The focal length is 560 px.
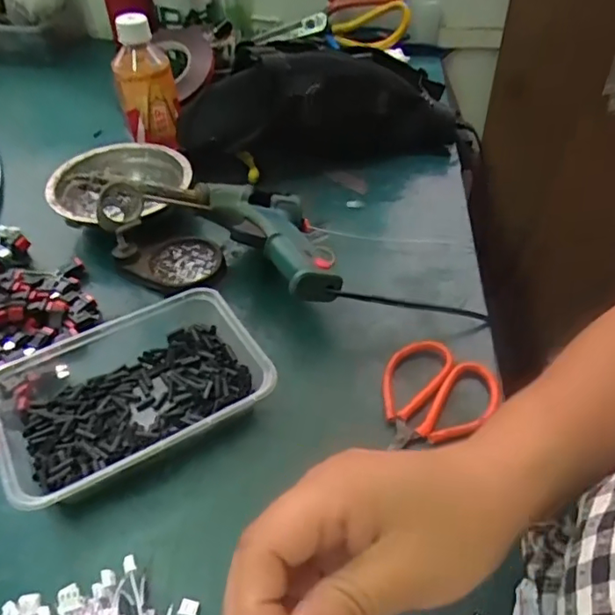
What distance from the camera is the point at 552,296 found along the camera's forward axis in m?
1.019

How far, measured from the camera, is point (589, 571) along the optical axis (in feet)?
0.652

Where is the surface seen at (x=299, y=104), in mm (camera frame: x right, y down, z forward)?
(-8, -202, 562)

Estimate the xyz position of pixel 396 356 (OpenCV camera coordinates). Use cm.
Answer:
(6.4, 3.5, 40.4)

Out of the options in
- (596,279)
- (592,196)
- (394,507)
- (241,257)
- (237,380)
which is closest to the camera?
(394,507)

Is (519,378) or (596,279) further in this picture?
(519,378)

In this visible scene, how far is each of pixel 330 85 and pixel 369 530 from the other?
0.447 m

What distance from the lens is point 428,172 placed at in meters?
0.569

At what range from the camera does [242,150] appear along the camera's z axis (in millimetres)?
571

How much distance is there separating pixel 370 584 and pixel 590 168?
2.605ft

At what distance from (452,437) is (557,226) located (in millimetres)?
687

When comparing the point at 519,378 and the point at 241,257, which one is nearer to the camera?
the point at 241,257

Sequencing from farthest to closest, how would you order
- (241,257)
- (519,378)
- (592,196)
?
(519,378)
(592,196)
(241,257)

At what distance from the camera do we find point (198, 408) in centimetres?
37.3

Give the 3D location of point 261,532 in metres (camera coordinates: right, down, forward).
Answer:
(-0.016, 0.076, 0.191)

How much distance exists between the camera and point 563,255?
970mm

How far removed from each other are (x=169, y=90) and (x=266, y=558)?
50.2cm

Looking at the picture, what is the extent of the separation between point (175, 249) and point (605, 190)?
2.205 ft

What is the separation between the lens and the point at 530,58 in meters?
0.650

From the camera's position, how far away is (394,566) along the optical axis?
19.1cm

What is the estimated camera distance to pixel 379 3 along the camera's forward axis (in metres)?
0.615

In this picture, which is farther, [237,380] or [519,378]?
[519,378]

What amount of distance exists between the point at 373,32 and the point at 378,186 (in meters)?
0.238
